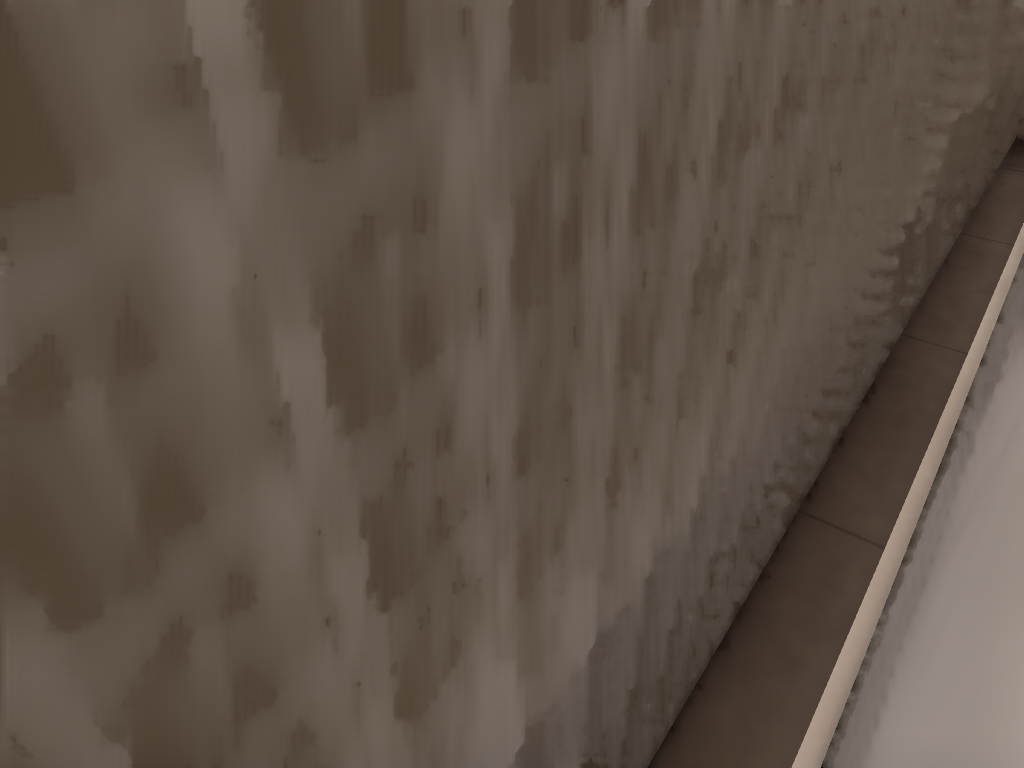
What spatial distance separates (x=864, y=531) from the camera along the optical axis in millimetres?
825

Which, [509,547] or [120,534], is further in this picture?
[509,547]

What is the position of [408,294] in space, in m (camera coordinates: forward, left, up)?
(0.140, 0.021, 0.018)

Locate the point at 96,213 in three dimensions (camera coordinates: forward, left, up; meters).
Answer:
(0.088, 0.052, 0.021)

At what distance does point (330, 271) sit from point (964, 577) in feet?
0.790

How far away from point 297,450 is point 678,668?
51.0 centimetres

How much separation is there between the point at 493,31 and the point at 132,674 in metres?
0.131

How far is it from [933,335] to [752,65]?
1.114 meters

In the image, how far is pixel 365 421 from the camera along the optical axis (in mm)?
143

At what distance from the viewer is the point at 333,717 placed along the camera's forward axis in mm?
173

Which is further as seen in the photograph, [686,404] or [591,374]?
[686,404]

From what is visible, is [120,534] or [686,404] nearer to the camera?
[120,534]

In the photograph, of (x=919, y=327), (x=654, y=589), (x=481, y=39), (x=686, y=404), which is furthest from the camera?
(x=919, y=327)

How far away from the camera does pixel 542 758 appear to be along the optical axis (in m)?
0.336

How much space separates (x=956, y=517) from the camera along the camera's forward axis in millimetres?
369

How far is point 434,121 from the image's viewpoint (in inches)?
5.08

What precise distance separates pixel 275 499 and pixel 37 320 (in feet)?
0.180

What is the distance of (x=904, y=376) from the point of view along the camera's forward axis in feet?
3.526

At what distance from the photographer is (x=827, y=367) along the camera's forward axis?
2.078 feet

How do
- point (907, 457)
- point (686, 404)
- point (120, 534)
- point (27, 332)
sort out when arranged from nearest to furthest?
point (27, 332)
point (120, 534)
point (686, 404)
point (907, 457)

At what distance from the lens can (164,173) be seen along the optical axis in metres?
0.093

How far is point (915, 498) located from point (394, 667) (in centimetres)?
86.4

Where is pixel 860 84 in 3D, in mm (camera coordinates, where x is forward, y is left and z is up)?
(370, -184, 158)
